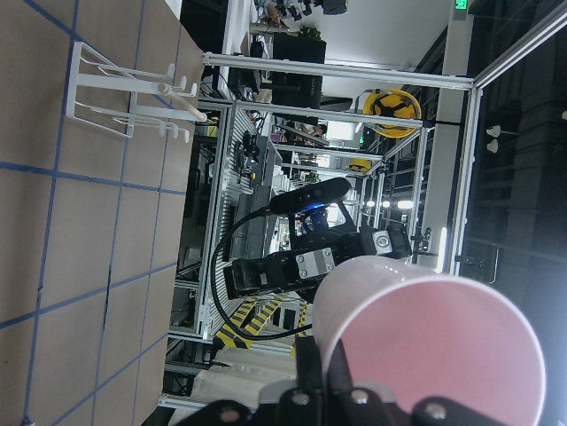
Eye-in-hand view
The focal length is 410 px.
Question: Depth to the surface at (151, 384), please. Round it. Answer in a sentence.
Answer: That's 131 cm.

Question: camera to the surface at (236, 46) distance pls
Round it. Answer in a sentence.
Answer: The depth is 218 cm.

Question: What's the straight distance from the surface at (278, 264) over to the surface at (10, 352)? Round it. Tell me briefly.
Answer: 56 cm

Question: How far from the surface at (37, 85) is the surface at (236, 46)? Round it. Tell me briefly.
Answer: Just about 171 cm.

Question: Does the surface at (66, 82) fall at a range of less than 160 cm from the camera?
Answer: yep

